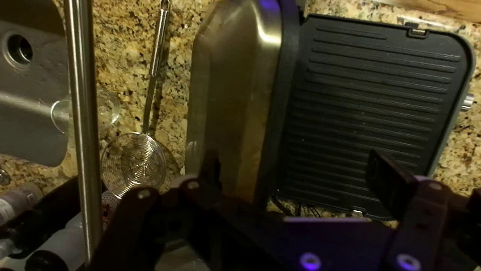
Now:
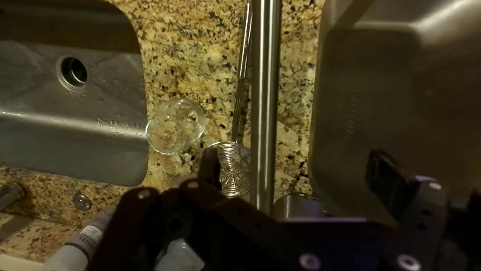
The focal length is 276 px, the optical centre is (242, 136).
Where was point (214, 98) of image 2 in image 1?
[130, 91]
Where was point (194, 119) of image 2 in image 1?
[110, 108]
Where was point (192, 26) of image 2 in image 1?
[113, 22]
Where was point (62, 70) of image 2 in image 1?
[8, 46]
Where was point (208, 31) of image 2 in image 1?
[127, 28]
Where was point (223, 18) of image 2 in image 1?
[142, 19]
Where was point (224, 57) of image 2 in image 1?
[141, 54]
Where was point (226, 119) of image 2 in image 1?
[141, 112]
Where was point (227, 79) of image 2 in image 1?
[143, 75]
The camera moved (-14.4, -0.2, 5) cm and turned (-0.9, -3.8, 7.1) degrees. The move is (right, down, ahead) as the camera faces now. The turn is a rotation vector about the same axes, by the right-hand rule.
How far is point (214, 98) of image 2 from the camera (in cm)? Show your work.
Match in image 1: (130, 91)
Lens distortion: small
With the camera's turn undone = (130, 91) rotated by (0.9, 3.8, -7.1) degrees = (146, 100)
Parallax in x = 146 - 214 = -68 px
Pixels from centre = 146 - 242 = -96 px
Depth = (focal length * move right - pixels from centre * move ahead) / parallax = (276 * (-14.4) - (-96) * 5) / (-68) = (-3974.4 - (-480)) / (-68) = -3494.4 / (-68) = 51.4 cm
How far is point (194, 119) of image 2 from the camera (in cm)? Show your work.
Match in image 1: (110, 108)
Lens distortion: small
With the camera's turn undone = (110, 108) rotated by (0.9, 3.8, -7.1) degrees = (129, 119)
Parallax in x = 129 - 194 = -65 px
Pixels from centre = 129 - 242 = -113 px
Depth = (focal length * move right - pixels from centre * move ahead) / parallax = (276 * (-14.4) - (-113) * 5) / (-65) = (-3974.4 - (-565)) / (-65) = -3409.4 / (-65) = 52.5 cm
